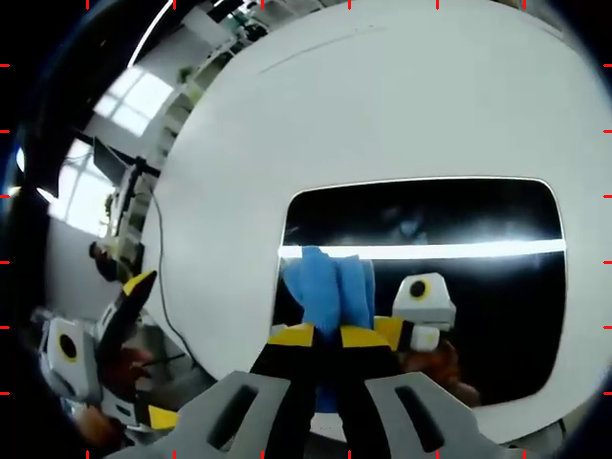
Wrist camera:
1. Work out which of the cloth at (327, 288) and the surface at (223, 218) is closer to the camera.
the cloth at (327, 288)
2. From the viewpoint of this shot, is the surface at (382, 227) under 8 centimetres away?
no
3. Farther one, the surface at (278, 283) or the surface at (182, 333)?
the surface at (182, 333)
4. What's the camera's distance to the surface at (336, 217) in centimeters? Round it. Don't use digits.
fifteen centimetres
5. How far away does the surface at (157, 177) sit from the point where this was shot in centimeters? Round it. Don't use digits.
sixty-nine centimetres
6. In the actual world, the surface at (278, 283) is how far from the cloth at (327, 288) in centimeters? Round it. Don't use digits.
seven centimetres
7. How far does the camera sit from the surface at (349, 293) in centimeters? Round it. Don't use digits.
eleven centimetres
